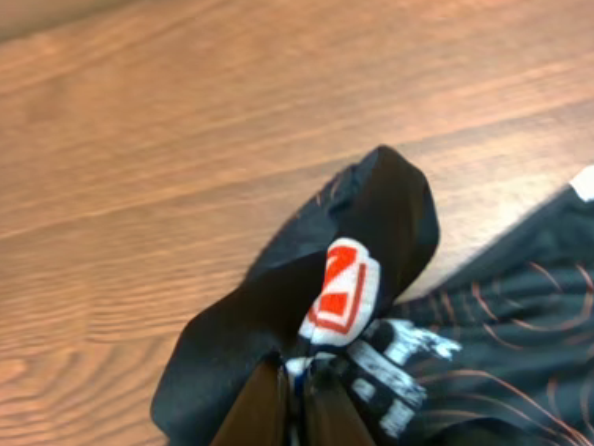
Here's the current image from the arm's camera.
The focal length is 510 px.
Which is the far one, the point at (x=566, y=330) or the point at (x=25, y=11)? Answer in a sentence.
Between the point at (x=25, y=11) and the point at (x=566, y=330), the one that lies farther from the camera is the point at (x=25, y=11).
Distance of the point at (x=503, y=147) from the lens (cm)? Answer in a sentence.
In this image, the depth of the point at (x=503, y=147) is roughly 30.0 cm.
What's the depth of the point at (x=577, y=57) in this frame (cm)? Answer in a sentence.
Along the camera's viewing axis, the point at (x=577, y=57) is 30.0 cm out.
Range to the point at (x=550, y=333) (cm)? Answer in a sentence.
The photo places the point at (x=550, y=333) at a depth of 25.9 cm.
In this picture, how far from the camera is the point at (x=497, y=40) (cm)? Answer in a sentence.
In this image, the depth of the point at (x=497, y=40) is roughly 31.4 cm.
Looking at this photo, what's the depth of the point at (x=32, y=175) (cm)? Answer in a sentence.
Measured from the camera, the point at (x=32, y=175) is 37.9 cm away.
